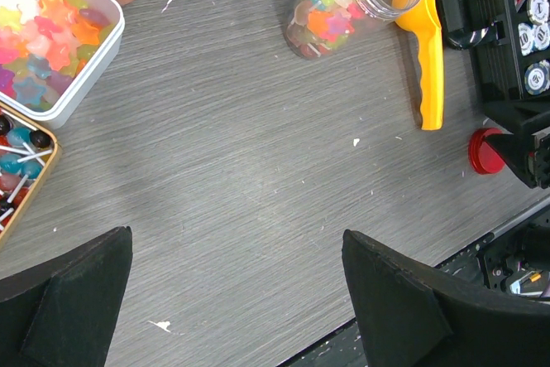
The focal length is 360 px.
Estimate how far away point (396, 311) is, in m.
0.10
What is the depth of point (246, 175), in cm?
35.5
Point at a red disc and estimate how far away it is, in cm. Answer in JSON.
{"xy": [484, 158], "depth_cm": 47.7}
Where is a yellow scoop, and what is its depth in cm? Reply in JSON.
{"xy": [418, 21], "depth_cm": 38.6}
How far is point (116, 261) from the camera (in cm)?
13.0
